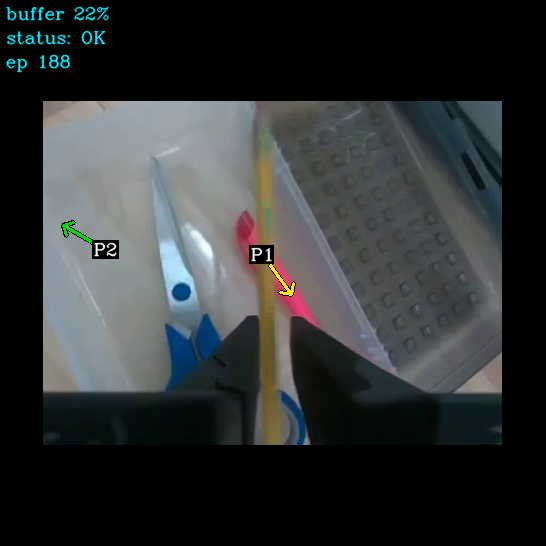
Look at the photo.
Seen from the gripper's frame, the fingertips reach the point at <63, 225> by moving 4.2 inches left, 0.9 inches up and 2.7 inches forward.
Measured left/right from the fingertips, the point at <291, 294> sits 0.6 inches right.
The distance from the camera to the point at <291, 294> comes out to 7.0 inches.
